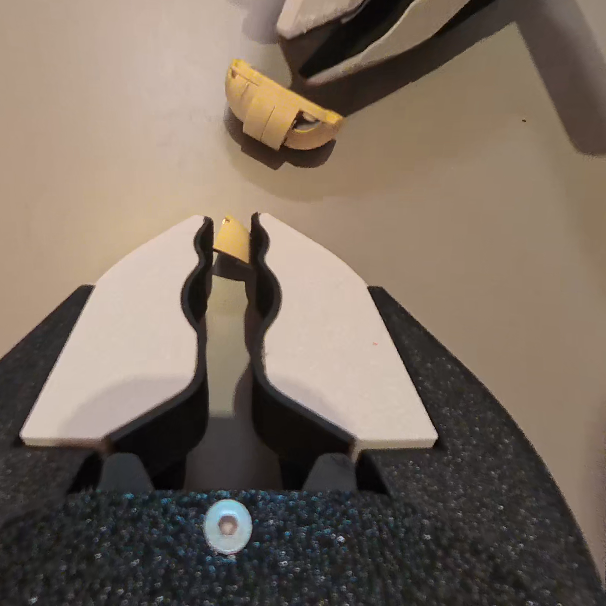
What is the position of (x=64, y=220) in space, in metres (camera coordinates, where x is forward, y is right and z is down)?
(0.132, -0.089, -0.031)

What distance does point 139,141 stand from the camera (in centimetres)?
14.3

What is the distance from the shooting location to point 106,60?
14.2 cm

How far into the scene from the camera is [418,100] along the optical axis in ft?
0.59

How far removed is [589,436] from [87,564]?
0.612ft

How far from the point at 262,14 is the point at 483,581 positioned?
0.20 meters

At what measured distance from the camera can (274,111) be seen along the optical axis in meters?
0.13

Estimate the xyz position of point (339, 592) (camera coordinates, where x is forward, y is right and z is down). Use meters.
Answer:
(0.050, 0.003, 0.031)

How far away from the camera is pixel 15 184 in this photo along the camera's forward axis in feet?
0.42

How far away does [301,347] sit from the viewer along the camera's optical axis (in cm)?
8.1

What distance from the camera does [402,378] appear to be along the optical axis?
0.08 metres

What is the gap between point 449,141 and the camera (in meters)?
0.18

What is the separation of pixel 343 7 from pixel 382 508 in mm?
132

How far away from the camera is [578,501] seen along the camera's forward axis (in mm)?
176

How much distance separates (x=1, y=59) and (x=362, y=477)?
187mm

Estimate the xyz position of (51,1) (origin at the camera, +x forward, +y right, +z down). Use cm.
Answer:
(13.7, -10.5, -12.7)
